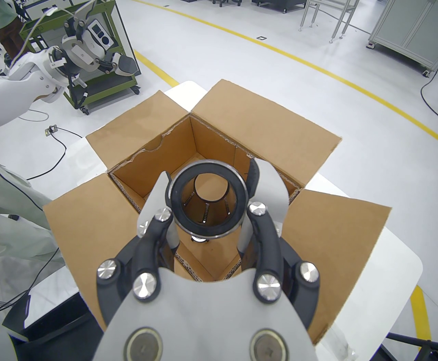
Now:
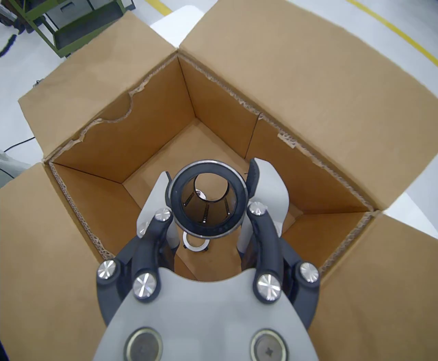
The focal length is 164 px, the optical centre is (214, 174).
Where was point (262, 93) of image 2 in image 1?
[236, 134]
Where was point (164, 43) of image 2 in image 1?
[181, 109]
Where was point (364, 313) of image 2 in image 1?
[294, 231]
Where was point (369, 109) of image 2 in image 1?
[288, 138]
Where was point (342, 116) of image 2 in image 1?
[276, 143]
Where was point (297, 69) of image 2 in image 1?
[253, 122]
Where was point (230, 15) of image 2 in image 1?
[218, 96]
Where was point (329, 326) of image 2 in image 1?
hidden
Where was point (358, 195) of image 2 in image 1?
[290, 181]
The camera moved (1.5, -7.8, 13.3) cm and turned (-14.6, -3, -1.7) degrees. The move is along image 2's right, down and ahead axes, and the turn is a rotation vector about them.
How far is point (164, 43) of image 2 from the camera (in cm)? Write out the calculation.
Match in image 1: (181, 109)
Lens distortion: too large to triangulate
Depth by eye ≈ 21.6 cm
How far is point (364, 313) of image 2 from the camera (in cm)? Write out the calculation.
Match in image 1: (294, 231)
Lens distortion: too large to triangulate
Depth by eye ≈ 10.6 cm
